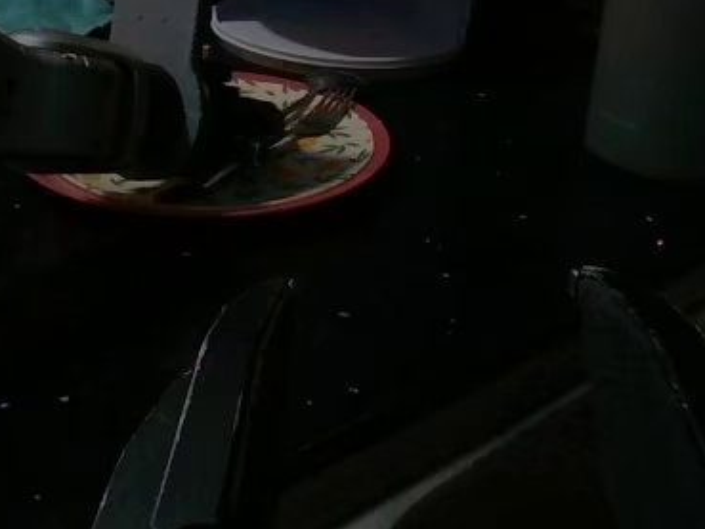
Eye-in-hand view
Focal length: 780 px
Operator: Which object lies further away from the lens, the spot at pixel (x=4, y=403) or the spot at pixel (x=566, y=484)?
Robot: The spot at pixel (x=566, y=484)
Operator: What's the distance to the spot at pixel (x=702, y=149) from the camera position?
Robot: Around 451 millimeters
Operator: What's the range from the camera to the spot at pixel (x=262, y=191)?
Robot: Around 409 millimeters
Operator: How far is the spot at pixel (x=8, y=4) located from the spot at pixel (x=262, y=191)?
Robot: Around 380 millimeters
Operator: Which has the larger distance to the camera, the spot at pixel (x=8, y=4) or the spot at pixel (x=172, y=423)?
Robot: The spot at pixel (x=8, y=4)
